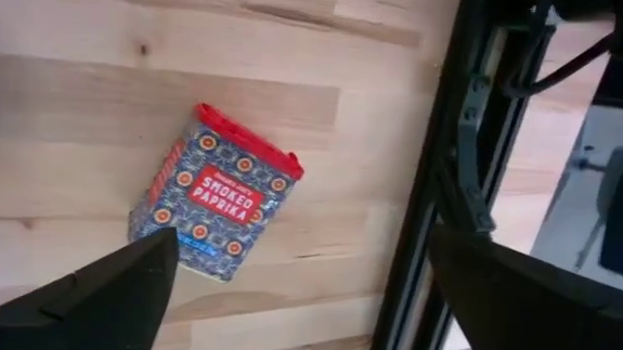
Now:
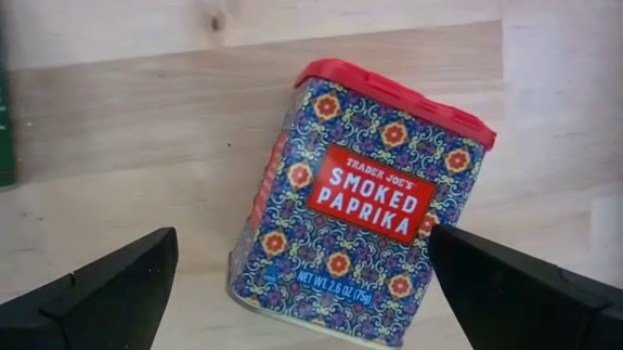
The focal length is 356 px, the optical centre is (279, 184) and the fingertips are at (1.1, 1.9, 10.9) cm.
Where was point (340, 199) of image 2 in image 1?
[207, 195]
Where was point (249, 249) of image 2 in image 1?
[145, 217]
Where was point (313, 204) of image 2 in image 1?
[190, 196]
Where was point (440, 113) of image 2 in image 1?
[272, 158]
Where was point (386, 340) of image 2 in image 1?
[221, 276]
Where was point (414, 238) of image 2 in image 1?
[247, 223]
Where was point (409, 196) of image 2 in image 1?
[248, 199]
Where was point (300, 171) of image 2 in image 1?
[185, 176]
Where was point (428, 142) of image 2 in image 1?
[263, 172]
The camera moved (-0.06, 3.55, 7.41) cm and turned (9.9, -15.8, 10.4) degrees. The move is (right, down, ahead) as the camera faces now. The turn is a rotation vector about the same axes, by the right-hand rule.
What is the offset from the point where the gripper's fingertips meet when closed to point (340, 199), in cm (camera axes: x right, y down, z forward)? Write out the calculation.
Same point in image 1: (207, 195)
Lens distortion: small
Without the rotation = (207, 195) rotated by (-9.9, 15.8, -10.4) degrees = (314, 261)
Parallax in y = 261 - 199 = 62 px
Pixels from centre = 261 - 184 = 77 px
Depth = (focal length × move down - pixels from centre × move ahead) / parallax = (356 × 3.55 - 77 × 7.41) / 62 = (1263.8 - 570.57) / 62 = 693.23 / 62 = 11.2 cm
Right of the camera = (x - centre x) × depth / focal length = (340 - 279) × 11.2 / 356 = 1.9 cm
Down from the camera = (y - centre y) × depth / focal length = (199 - 184) × 11.2 / 356 = 0.5 cm
From the fingertips = (right, down, depth) - fingertips = (1.9, 0.5, 11.2) - (1.1, 1.9, 10.9) = (0.8, -1.4, 0.3) cm
Between the fingers? maybe
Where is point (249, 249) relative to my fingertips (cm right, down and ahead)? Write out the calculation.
Same point in image 1: (145, 217)
Lens distortion: small
Without the rotation = (145, 217) rotated by (-9.9, 15.8, -10.4) degrees = (259, 291)
Parallax in y = 291 - 249 = 42 px
Pixels from centre = 291 - 184 = 107 px
Depth = (focal length × move down - pixels from centre × move ahead) / parallax = (356 × 3.55 - 107 × 7.41) / 42 = (1263.8 - 792.87) / 42 = 470.93 / 42 = 11.2 cm
Right of the camera = (x - centre x) × depth / focal length = (249 - 279) × 11.2 / 356 = -0.9 cm
Down from the camera = (y - centre y) × depth / focal length = (249 - 184) × 11.2 / 356 = 2.0 cm
From the fingertips = (right, down, depth) - fingertips = (-0.9, 2.0, 11.2) - (1.1, 1.9, 10.9) = (-2.0, 0.1, 0.3) cm
Between the fingers? yes
